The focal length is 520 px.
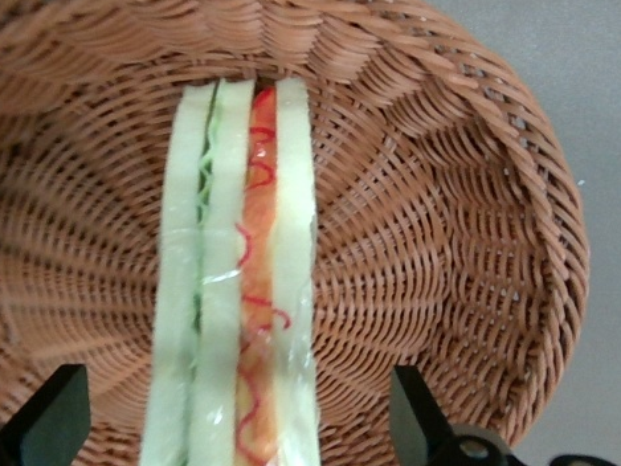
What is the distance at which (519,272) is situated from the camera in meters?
0.218

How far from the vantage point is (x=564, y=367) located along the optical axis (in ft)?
0.741

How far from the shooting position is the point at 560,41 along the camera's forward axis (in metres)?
0.219

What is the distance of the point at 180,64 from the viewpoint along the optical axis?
0.632 ft

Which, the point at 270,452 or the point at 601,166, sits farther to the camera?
the point at 601,166

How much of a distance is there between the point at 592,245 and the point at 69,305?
26.2cm

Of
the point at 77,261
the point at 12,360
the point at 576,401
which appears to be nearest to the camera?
the point at 77,261

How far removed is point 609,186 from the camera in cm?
25.6

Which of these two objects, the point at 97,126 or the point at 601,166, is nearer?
the point at 97,126

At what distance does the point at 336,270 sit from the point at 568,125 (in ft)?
0.411

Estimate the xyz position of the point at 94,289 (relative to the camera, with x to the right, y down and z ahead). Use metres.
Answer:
(-0.101, 0.026, 0.235)

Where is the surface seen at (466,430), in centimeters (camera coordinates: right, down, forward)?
(3.5, 4.5, 12.1)

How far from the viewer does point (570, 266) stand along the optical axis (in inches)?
8.00

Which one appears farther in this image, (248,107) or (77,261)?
(77,261)

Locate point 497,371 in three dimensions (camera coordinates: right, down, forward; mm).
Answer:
(85, 63, 242)

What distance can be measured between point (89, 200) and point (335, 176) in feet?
0.346

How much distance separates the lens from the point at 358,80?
197 millimetres

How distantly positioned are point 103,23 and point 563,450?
36.3cm

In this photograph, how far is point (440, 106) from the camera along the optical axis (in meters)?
0.184

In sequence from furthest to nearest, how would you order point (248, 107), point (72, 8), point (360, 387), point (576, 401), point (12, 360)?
point (576, 401), point (360, 387), point (12, 360), point (248, 107), point (72, 8)

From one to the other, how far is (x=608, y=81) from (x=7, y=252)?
0.915 ft

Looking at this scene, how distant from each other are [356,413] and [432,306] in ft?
0.255

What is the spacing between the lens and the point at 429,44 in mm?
160
